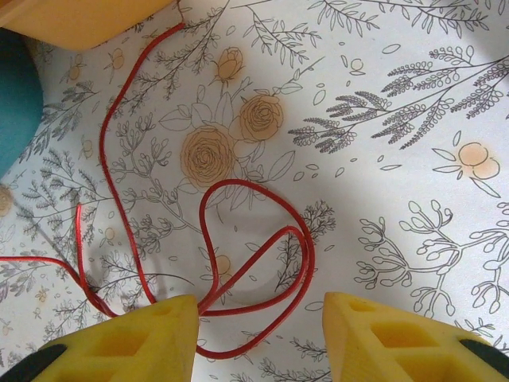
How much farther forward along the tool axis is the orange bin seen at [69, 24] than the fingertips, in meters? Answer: 0.146 m along the approach axis.
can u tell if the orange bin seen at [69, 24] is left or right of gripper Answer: The answer is left.
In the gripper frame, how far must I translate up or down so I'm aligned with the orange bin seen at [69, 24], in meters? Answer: You'd move 0.085 m up.
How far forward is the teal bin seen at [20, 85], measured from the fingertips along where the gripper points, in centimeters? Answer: Approx. 17.2 cm.
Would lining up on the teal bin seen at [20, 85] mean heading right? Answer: no
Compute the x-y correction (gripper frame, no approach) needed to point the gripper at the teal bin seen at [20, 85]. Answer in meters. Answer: Move 0.176 m left and 0.046 m up.
